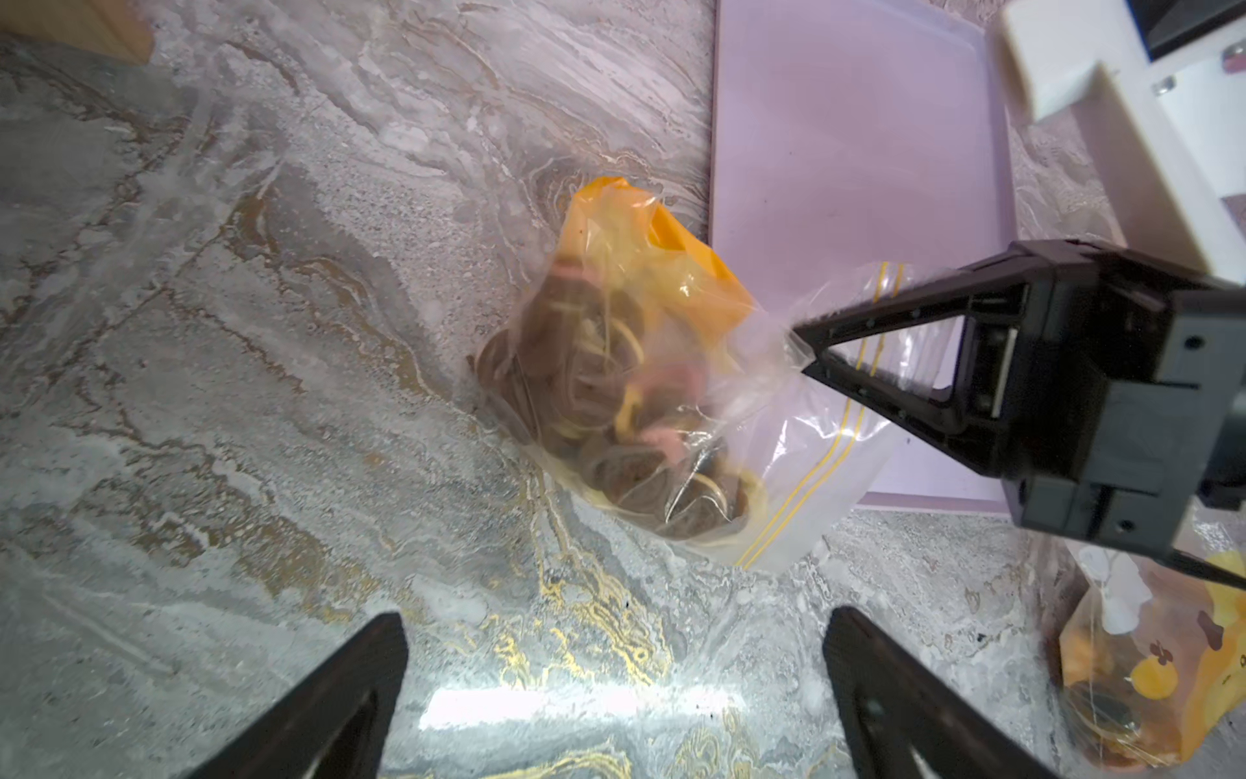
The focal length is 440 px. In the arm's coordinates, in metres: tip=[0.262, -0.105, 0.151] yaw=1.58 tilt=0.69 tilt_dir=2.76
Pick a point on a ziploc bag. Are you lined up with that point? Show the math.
Ziploc bag: at (1131, 677)
Going straight down, the gripper lands at: (536, 531)
Offset right in the picture ≈ 0.355 m
Offset up in the picture ≈ -0.092 m
Picture right, in the arm's axes = (cos(yaw), sin(yaw)) = (cos(1.58), sin(1.58)) = (-0.009, 1.000)
Picture up, in the arm's axes = (-sin(yaw), cos(yaw)) = (-1.000, -0.009)
Move = offset right × picture right + offset up × picture up = 0.355 × (-0.009, 1.000) + (-0.092) × (-1.000, -0.009) = (0.089, 0.356) m
Target = tip + move = (0.262, -0.105) + (0.089, 0.356) = (0.351, 0.251) m
Length of the move = √(0.089² + 0.356²) = 0.367 m
Lined up (within 0.02 m)? 0.367 ≥ 0.02, so no
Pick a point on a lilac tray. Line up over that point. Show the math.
Lilac tray: at (863, 169)
Going straight down, the gripper lands at: (536, 531)
Offset right in the picture ≈ 0.235 m
Offset up in the picture ≈ 0.233 m
Picture right, in the arm's axes = (cos(yaw), sin(yaw)) = (cos(1.58), sin(1.58)) = (-0.009, 1.000)
Picture up, in the arm's axes = (-sin(yaw), cos(yaw)) = (-1.000, -0.009)
Move = offset right × picture right + offset up × picture up = 0.235 × (-0.009, 1.000) + 0.233 × (-1.000, -0.009) = (-0.235, 0.233) m
Target = tip + move = (0.262, -0.105) + (-0.235, 0.233) = (0.027, 0.128) m
Length of the move = √((-0.235)² + 0.233²) = 0.331 m
Lined up already (within 0.02 m)? 0.331 ≥ 0.02, so no
